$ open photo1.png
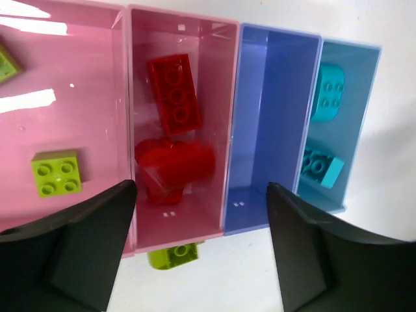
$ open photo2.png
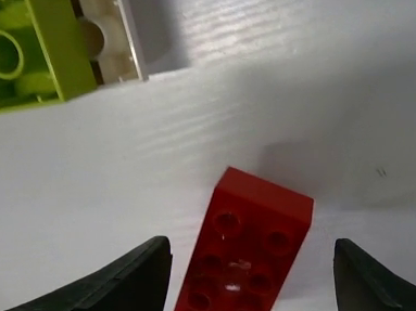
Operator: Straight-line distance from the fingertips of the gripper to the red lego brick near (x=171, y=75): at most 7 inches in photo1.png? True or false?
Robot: True.
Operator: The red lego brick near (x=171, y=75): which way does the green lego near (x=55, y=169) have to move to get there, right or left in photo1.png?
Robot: Right.
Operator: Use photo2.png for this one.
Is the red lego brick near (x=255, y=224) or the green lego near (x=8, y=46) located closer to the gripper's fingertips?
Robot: The red lego brick.
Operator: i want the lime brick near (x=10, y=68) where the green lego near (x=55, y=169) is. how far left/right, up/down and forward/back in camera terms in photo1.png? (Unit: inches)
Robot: Right: 0.6 inches; down: 2.7 inches; forward: 1.1 inches.
